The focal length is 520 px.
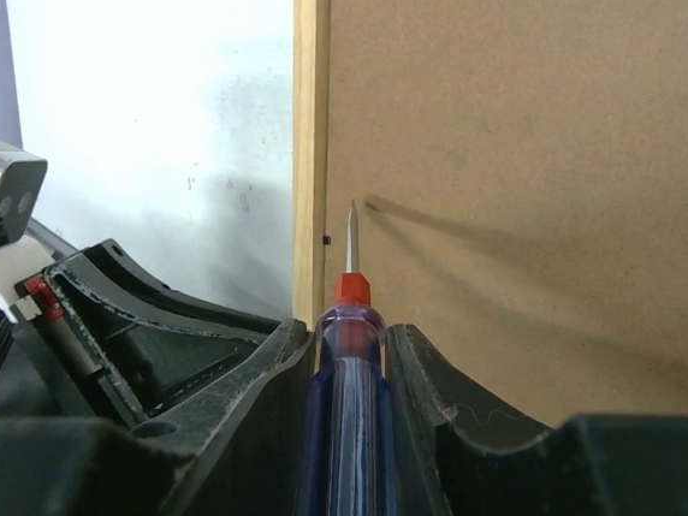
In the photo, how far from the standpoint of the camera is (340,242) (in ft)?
0.829

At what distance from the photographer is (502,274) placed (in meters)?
0.193

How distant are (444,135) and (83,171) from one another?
1.325 ft

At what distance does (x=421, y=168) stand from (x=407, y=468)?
14.2cm

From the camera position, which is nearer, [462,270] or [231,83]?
[462,270]

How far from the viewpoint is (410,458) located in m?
0.088

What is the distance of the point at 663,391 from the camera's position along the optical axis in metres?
0.158

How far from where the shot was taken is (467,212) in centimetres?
19.9

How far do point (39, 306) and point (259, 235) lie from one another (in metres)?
0.121

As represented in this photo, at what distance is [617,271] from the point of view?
6.41 inches

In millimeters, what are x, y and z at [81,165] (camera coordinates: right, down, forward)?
(-244, -86, 491)

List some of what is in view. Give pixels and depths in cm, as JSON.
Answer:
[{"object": "backing panel", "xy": [599, 159], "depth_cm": 16.1}, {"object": "screwdriver", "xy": [348, 377], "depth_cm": 12.2}]

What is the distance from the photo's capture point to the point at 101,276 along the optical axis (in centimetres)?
23.8

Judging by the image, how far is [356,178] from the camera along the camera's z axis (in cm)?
23.8

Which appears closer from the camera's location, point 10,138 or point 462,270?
point 462,270

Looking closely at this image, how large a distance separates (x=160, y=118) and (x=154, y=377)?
0.200 meters

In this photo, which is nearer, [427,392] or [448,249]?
[427,392]

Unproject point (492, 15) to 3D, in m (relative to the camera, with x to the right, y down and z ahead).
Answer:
(0.051, -0.083, 0.178)
